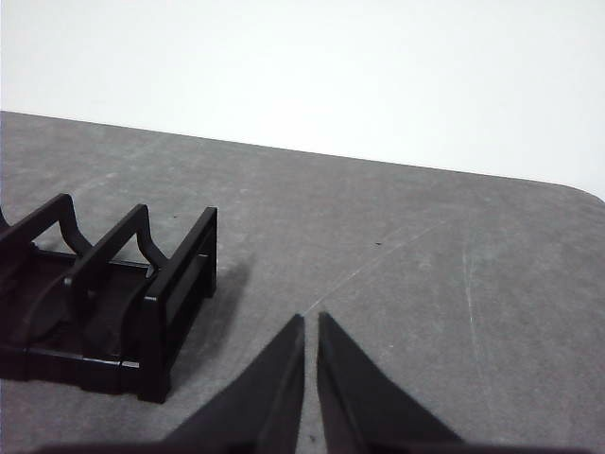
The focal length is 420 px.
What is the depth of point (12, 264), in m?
0.331
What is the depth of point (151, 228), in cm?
44.1
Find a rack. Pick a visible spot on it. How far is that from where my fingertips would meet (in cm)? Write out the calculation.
Where the fingertips would meet: at (313, 328), depth ≈ 12.3 cm
Rack: at (143, 313), depth ≈ 22.8 cm
Forward = object depth − fingertip depth = 22.8 − 12.3 = 10.5 cm
Right of the fingertips ≈ -9.0 cm
Down from the fingertips ≈ 1.7 cm
Total distance = √(forward² + right² + down²) = √(10.5² + (-9.0)² + 1.7²) = 13.9 cm
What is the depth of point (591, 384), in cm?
31.7
